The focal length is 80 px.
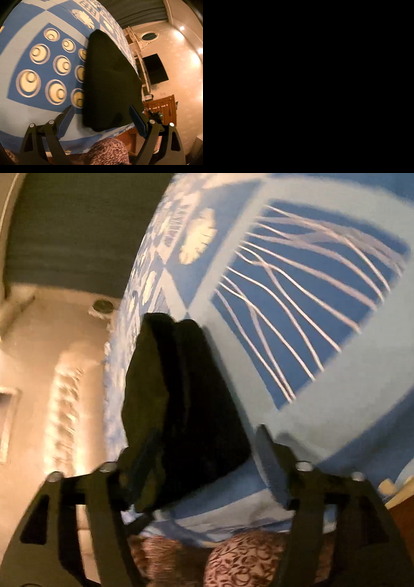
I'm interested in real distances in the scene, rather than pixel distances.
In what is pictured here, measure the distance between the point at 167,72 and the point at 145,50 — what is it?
1.057m

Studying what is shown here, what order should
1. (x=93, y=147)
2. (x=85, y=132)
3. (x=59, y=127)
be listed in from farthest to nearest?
(x=93, y=147)
(x=85, y=132)
(x=59, y=127)

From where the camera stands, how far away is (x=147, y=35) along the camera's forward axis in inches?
85.77

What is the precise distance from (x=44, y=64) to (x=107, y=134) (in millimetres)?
209

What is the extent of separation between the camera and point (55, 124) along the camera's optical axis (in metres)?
0.063

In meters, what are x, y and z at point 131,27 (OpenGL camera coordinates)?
(1.192, 2.307, -2.319)

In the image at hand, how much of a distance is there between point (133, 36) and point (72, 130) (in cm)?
280.4

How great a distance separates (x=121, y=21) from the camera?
86.65 inches

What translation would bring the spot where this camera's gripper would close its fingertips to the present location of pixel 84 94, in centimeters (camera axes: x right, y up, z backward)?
(-3.3, 1.6, -1.4)

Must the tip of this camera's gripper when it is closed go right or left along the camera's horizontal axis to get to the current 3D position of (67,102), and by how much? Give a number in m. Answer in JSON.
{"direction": "left", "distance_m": 0.055}

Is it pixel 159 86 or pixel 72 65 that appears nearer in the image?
pixel 72 65

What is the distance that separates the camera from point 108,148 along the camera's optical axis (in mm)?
191

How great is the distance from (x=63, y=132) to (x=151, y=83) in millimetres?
1895

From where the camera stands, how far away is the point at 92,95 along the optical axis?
0.127m

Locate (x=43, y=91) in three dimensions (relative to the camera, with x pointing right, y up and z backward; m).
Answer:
(-0.079, -0.009, -0.085)

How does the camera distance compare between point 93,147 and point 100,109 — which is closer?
point 100,109

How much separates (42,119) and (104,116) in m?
0.098

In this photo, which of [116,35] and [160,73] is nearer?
[116,35]

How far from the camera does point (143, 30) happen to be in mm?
2339

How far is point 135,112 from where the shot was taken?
91mm

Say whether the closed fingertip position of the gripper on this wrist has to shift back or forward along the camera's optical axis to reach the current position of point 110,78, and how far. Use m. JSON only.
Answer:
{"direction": "forward", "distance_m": 0.023}

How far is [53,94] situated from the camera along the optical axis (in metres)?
0.098

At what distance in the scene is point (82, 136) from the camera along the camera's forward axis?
0.113 meters

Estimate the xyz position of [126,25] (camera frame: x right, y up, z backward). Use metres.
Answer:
(1.000, 2.399, -2.344)

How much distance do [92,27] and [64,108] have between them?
1.009 feet

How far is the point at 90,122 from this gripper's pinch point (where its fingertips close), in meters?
0.035

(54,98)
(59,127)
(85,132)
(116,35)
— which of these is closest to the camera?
(59,127)
